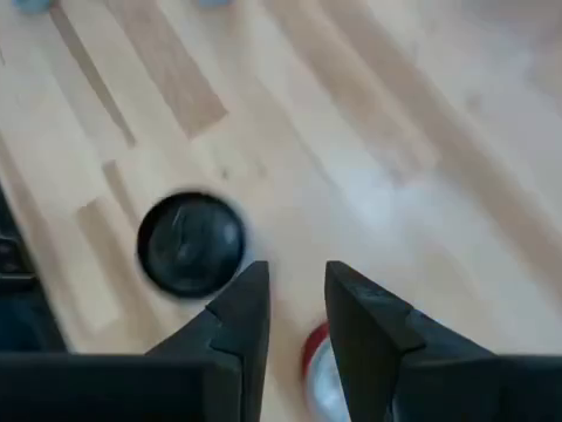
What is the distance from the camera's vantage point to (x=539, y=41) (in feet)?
1.146

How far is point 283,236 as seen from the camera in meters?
0.329

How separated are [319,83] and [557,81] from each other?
0.678 feet

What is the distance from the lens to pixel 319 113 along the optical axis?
0.350 meters

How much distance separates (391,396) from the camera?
0.065m

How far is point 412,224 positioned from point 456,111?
0.358ft

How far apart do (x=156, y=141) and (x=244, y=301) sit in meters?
0.311

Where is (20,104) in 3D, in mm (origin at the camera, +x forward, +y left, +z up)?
(373, 266, 108)

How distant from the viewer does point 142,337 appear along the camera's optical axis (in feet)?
1.048

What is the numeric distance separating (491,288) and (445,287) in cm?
3.5

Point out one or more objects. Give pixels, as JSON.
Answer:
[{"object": "red can", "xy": [316, 366]}]

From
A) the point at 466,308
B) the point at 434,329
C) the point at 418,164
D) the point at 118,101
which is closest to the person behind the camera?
the point at 434,329

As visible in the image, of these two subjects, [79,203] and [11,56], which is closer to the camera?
[79,203]

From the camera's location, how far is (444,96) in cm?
34.5

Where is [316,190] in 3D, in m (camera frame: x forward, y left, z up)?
(0.336, -0.031, 0.018)

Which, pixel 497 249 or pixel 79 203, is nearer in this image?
pixel 497 249

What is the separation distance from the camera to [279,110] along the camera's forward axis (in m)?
0.353

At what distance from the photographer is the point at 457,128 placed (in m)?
0.339
